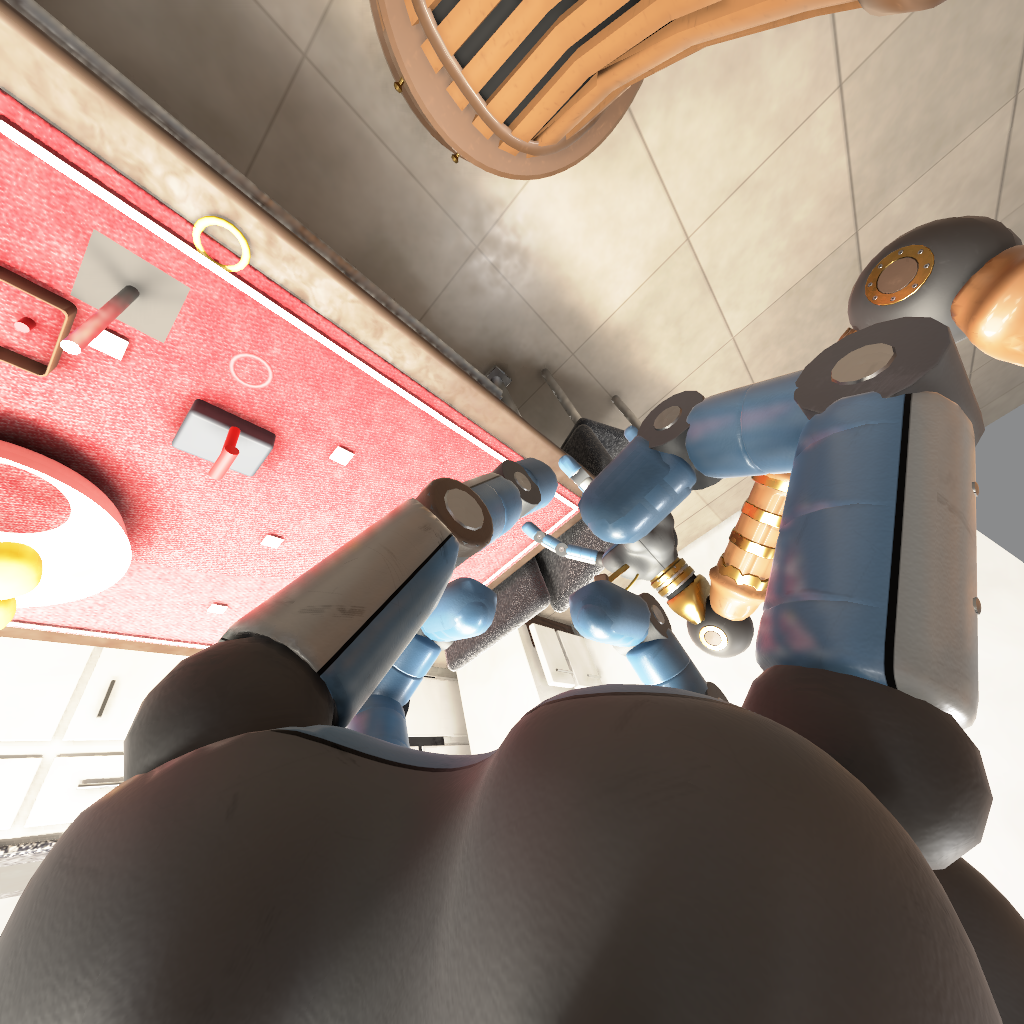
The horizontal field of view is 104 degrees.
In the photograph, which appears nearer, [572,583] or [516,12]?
[516,12]

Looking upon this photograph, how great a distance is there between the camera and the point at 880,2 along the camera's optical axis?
0.37 m

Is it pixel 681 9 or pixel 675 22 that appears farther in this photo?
pixel 675 22

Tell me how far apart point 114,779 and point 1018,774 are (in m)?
3.84

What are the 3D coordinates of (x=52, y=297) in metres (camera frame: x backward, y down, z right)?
(-0.523, -0.283, -0.607)

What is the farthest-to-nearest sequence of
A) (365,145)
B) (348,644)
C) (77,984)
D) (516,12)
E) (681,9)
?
(365,145), (516,12), (681,9), (348,644), (77,984)

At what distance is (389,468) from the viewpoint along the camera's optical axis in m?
0.88

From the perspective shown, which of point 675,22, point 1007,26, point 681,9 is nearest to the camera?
point 681,9

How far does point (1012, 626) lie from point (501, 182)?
291.3 centimetres

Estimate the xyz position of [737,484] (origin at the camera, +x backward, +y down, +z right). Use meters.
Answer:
(-2.636, -0.183, 1.503)

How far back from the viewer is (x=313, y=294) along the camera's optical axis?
61.5 centimetres

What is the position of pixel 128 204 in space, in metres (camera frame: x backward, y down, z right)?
(-0.490, -0.381, -0.475)

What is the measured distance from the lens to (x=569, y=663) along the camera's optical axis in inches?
115.80

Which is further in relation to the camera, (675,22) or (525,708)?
(525,708)

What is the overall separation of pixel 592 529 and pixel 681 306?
1844mm

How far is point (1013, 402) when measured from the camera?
9.359ft

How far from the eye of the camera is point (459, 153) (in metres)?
0.90

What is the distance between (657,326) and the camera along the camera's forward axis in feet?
5.40

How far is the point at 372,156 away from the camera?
1059 millimetres

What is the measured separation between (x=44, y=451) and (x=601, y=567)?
1181 millimetres

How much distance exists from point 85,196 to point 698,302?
1.78 metres

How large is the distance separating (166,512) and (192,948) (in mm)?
1028

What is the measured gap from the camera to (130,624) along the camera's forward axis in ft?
3.27
